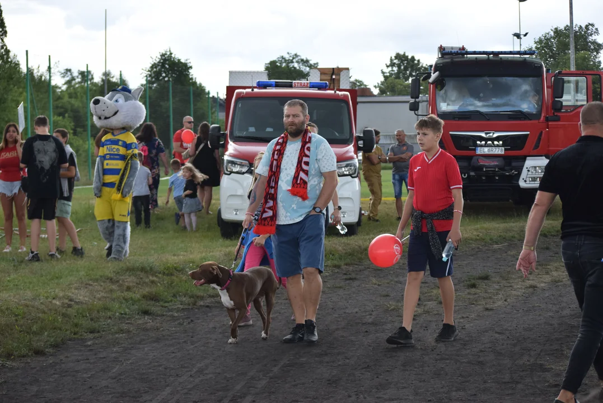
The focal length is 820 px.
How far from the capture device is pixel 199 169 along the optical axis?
1634 cm

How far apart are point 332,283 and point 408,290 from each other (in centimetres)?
342

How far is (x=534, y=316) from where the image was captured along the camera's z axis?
781cm

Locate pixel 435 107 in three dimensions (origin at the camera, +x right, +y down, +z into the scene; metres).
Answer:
(2.76, -1.93, 16.97)

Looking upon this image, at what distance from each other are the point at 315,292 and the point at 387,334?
793 mm

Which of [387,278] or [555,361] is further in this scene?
[387,278]

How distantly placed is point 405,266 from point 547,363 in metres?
5.69

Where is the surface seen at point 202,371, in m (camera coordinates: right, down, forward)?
(-0.72, 1.23, 5.96)

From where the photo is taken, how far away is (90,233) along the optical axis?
603 inches

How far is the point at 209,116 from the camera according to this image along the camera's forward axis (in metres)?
41.5

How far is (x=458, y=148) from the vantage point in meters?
16.9

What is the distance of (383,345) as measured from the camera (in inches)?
264

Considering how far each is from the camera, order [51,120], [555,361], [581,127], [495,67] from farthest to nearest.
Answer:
[51,120]
[495,67]
[555,361]
[581,127]

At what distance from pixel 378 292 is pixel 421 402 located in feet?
14.5

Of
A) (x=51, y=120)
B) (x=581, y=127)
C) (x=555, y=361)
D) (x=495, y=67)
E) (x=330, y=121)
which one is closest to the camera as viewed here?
(x=581, y=127)

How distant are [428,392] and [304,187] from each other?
6.85ft

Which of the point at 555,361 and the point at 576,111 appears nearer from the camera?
the point at 555,361

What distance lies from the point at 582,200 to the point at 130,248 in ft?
30.1

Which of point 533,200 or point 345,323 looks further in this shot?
point 533,200

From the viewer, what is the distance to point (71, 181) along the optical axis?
40.7 ft

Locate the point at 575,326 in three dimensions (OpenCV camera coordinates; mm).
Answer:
(2427, 1107, 7277)

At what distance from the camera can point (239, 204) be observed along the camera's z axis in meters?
13.5

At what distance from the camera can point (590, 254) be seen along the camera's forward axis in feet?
15.8
